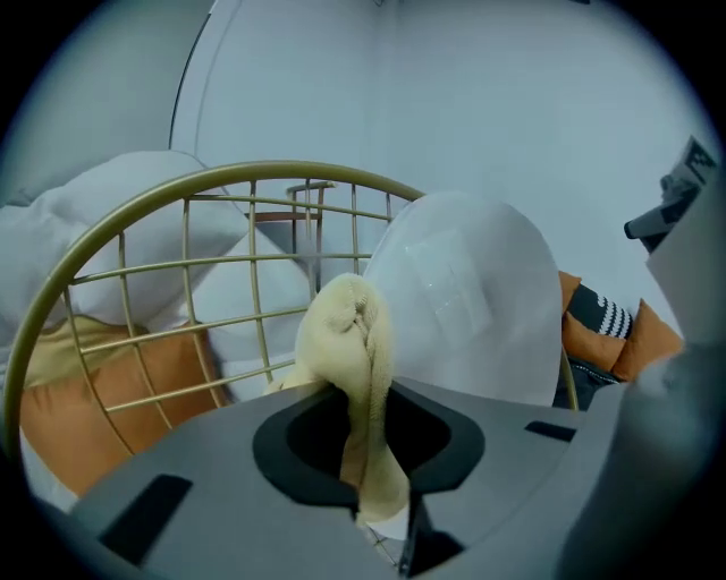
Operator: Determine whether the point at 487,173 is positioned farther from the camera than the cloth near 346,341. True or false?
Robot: True.
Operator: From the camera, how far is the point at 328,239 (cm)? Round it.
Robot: 109
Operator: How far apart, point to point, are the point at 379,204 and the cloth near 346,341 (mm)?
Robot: 1132
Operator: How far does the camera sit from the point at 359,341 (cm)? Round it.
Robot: 9
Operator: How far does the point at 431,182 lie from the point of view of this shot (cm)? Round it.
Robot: 82
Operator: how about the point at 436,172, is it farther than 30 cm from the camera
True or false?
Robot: True.
